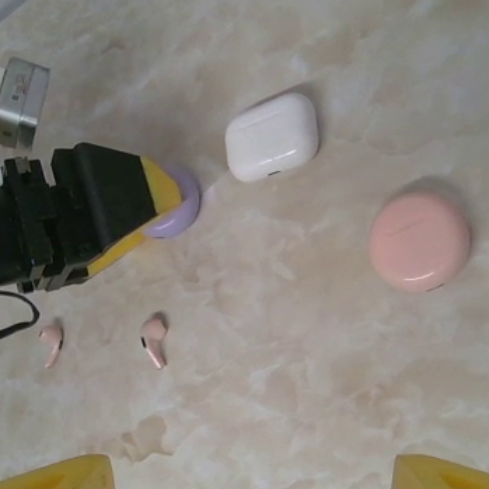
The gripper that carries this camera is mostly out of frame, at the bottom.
Right or left: which way to slide the gripper toward the pink earbud at column 154, row 329? left
How far to go forward till I'm level with the pink earbud at column 154, row 329? Roughly is fine. about 24 cm
